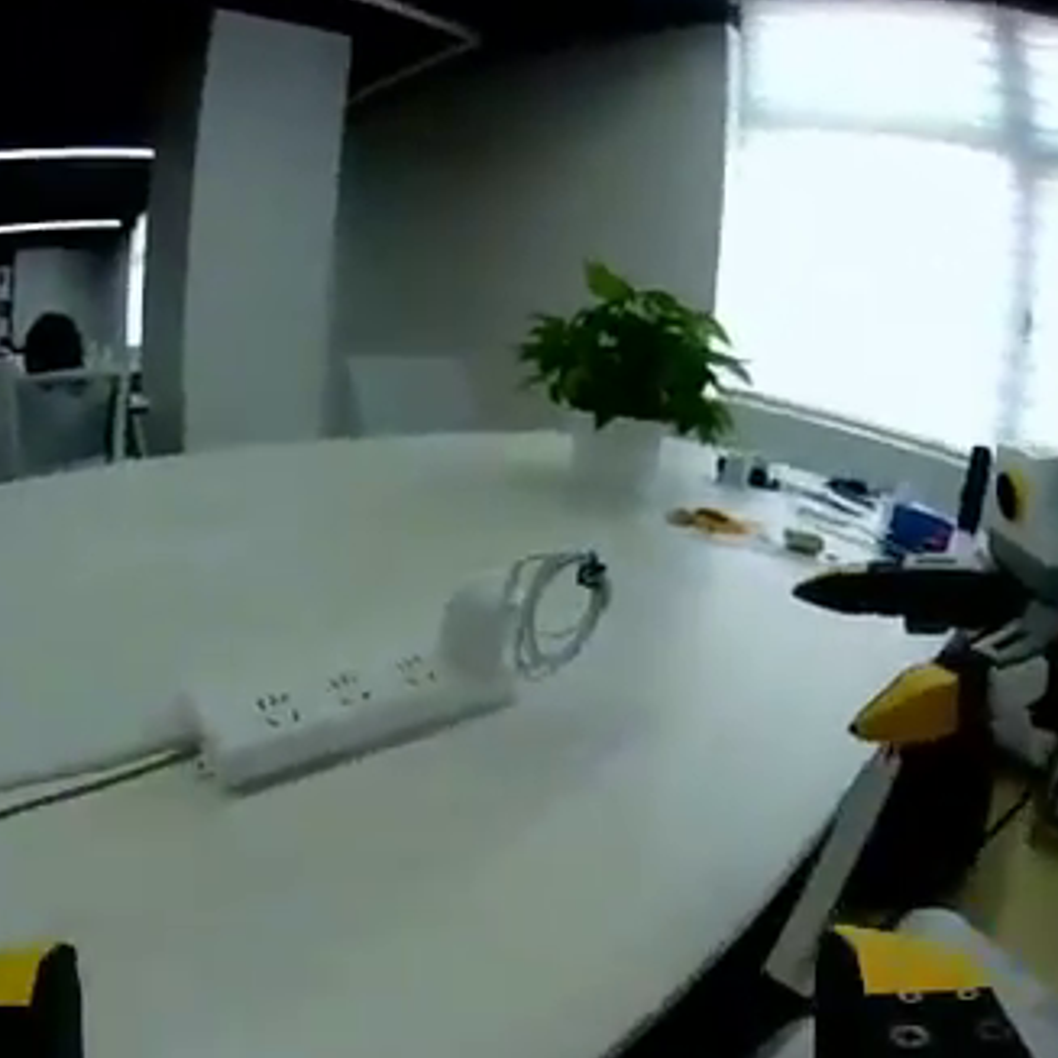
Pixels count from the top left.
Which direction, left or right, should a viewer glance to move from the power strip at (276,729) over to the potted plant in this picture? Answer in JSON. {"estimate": "right"}
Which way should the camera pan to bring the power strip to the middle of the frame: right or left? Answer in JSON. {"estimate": "left"}
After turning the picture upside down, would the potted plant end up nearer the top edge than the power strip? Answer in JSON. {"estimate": "no"}
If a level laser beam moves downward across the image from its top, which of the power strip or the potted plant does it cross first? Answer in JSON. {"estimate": "the potted plant"}
